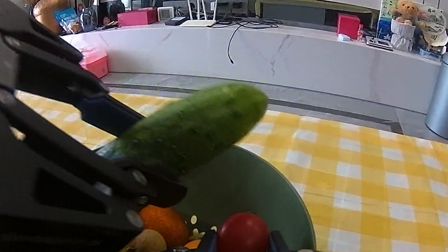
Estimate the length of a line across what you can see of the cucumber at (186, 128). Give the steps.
Real span ≈ 3.6 cm
Endpoints: (170, 102), (208, 162)
Span in pixels = √((208 - 170)² + (162 - 102)²) = 71 px
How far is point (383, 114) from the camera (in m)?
1.394
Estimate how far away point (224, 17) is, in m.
1.666
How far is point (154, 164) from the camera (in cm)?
13.5
